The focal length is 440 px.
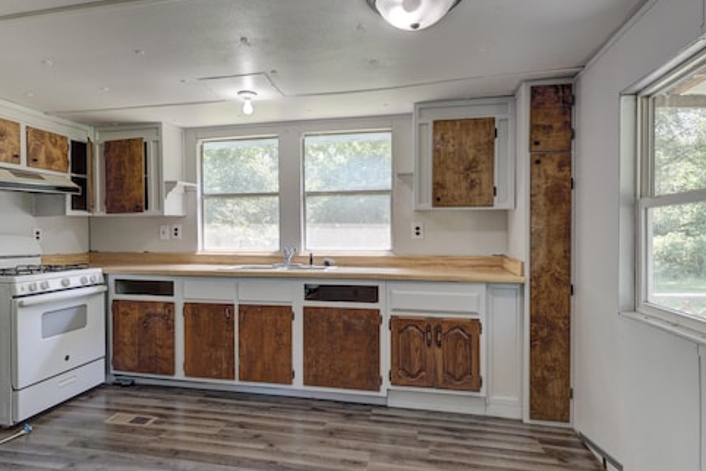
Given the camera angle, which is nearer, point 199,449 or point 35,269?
point 199,449

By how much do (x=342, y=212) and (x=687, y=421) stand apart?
9.18ft

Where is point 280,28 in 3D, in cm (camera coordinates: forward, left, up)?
(219, 37, 103)

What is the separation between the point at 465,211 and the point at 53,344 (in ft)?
10.9

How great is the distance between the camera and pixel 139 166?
3.87 m

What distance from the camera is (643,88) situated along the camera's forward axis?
7.15ft

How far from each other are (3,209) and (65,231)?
2.10 feet

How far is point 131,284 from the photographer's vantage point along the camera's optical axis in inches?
145

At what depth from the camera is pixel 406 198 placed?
12.7ft

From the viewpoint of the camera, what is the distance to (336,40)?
2.35 metres

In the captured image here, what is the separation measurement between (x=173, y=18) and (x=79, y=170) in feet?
8.36

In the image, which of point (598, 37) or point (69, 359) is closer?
point (598, 37)

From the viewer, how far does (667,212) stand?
2.04 metres

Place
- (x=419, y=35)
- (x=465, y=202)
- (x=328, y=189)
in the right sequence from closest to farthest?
(x=419, y=35)
(x=465, y=202)
(x=328, y=189)

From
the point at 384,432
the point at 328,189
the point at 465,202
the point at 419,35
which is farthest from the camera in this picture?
the point at 328,189

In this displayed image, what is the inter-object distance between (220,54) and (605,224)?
2.31 m

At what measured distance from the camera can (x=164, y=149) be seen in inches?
153

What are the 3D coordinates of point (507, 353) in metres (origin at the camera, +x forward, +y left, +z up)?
(3.10, -1.05, -0.82)

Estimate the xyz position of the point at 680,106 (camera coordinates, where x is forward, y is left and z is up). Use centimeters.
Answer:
(196, -136, 54)

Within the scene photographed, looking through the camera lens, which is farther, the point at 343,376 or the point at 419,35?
the point at 343,376

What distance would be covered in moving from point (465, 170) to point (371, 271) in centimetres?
104

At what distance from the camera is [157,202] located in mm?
3869

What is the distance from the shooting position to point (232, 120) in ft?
12.9
